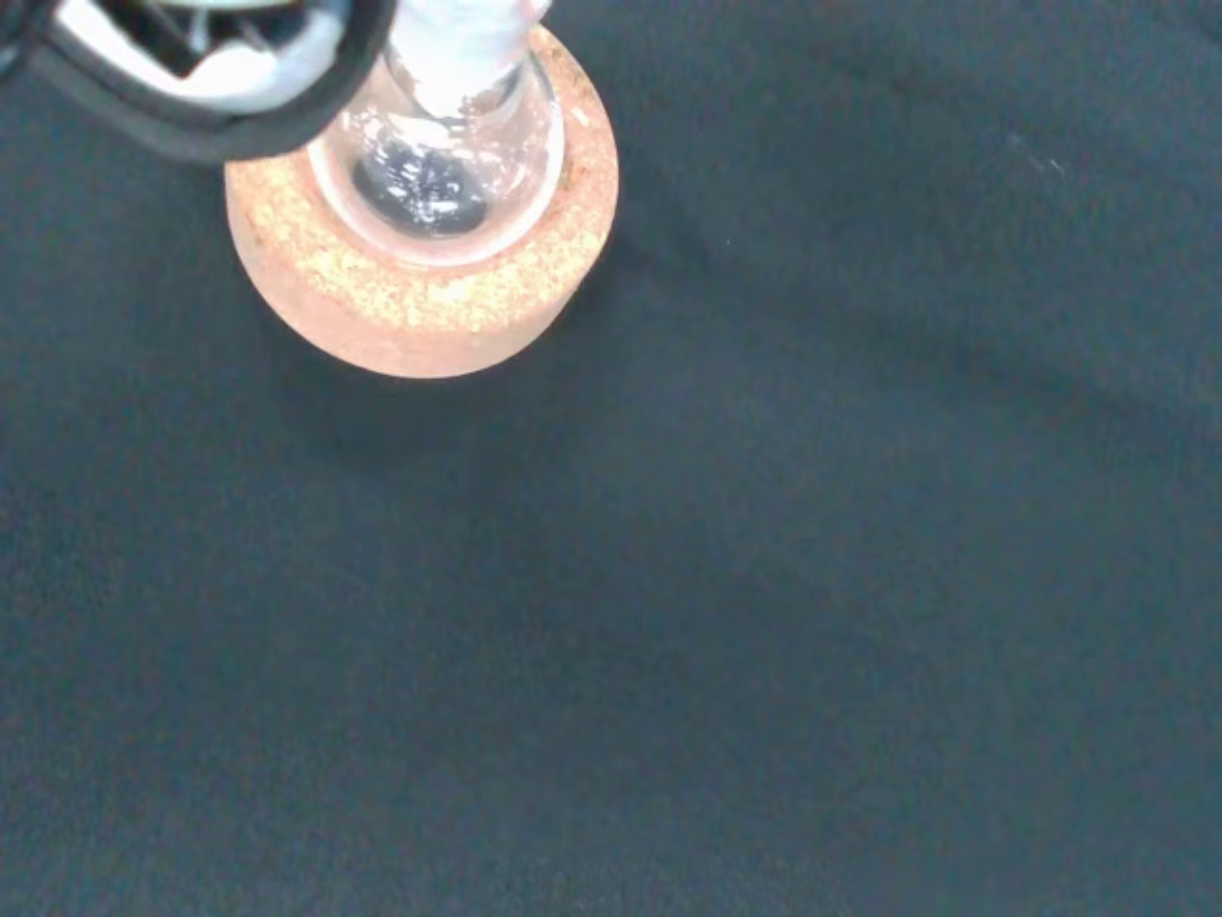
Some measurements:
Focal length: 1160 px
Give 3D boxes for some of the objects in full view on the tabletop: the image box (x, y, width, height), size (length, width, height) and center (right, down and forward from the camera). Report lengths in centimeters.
cork ring stand: [225, 27, 394, 351], [7.8, 5.3, 3.0], [-3.3, -4.6, 24.6] cm

